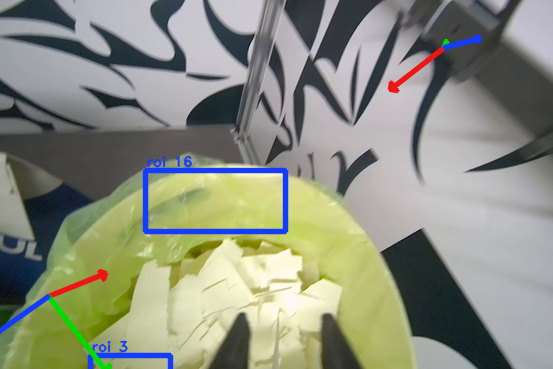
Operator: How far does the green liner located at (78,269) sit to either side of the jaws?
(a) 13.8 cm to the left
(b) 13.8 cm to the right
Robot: a
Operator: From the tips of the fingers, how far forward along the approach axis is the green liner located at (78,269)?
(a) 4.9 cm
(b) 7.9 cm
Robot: a
